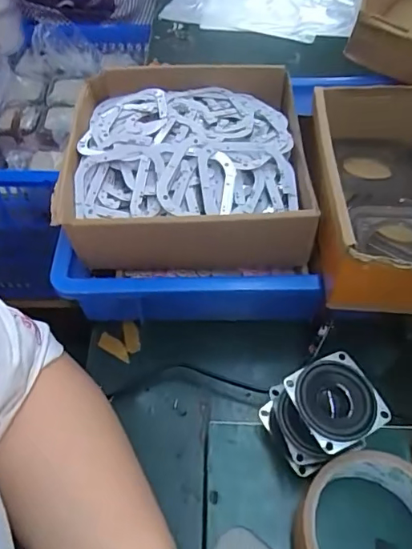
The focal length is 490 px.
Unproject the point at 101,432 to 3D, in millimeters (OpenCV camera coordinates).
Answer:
(-72, 107, 344)

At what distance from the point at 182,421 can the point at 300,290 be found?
0.469 ft

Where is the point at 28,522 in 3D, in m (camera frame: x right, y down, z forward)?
(-0.112, 0.155, 0.319)

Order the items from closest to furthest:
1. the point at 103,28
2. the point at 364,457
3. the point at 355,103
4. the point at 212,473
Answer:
the point at 364,457 → the point at 212,473 → the point at 355,103 → the point at 103,28

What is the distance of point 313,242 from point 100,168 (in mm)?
191

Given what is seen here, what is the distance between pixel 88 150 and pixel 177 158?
0.085 m

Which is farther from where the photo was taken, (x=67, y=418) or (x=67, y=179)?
(x=67, y=179)

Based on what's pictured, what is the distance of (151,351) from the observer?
1.427ft

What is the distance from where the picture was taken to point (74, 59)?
921mm

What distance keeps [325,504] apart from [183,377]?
0.138 m

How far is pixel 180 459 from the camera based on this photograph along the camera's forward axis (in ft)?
1.293

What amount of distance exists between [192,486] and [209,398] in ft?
0.216

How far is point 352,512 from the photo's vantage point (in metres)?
0.351

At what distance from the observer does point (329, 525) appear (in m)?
0.350

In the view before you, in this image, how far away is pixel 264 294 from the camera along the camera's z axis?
39.4 centimetres

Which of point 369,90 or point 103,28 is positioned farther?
point 103,28

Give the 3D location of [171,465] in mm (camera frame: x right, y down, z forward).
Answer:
(-27, 146, 393)

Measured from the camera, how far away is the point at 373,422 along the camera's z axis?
31.7 cm

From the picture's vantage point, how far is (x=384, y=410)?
32.5cm

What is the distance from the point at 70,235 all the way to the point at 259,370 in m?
0.189

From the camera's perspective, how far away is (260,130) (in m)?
0.458

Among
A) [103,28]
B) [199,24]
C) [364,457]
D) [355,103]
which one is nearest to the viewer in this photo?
[364,457]

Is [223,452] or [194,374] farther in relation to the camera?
[194,374]
